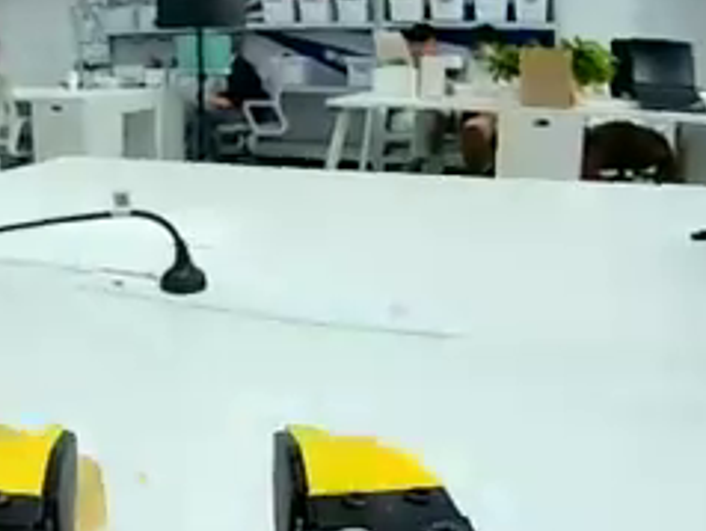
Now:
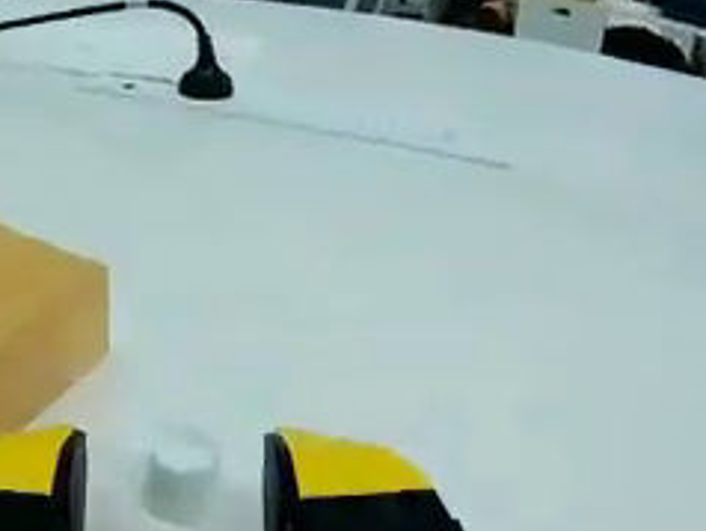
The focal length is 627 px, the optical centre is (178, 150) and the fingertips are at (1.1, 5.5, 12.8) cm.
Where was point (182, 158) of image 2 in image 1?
[167, 354]
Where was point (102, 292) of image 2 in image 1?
[100, 480]
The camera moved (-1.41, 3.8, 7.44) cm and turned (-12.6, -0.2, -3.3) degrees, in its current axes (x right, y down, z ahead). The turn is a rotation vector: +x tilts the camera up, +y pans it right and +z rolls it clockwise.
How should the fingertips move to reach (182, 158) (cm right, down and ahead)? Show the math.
In image 1: (167, 354)
Lens distortion: too large to triangulate
Depth by eye ≈ 31.4 cm
Right of the camera = (x - centre x) · depth / focal length = (182 - 178) · 31.4 / 627 = 0.2 cm
Down from the camera = (y - centre y) · depth / focal length = (158 - 150) · 31.4 / 627 = 0.4 cm
From the fingertips = (right, down, depth) - fingertips = (0.2, 0.4, 31.4) - (1.1, 5.5, 12.8) = (-0.9, -5.1, 18.6) cm
Between the fingers? no
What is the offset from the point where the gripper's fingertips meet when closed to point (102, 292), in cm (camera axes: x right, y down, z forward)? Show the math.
In image 1: (100, 480)
Lens distortion: too large to triangulate
Depth by eye ≈ 16.2 cm
Right of the camera = (x - centre x) · depth / focal length = (102 - 178) · 16.2 / 627 = -2.0 cm
Down from the camera = (y - centre y) · depth / focal length = (292 - 150) · 16.2 / 627 = 3.7 cm
From the fingertips = (right, down, depth) - fingertips = (-2.0, 3.7, 16.2) - (1.1, 5.5, 12.8) = (-3.1, -1.8, 3.4) cm
Between the fingers? no
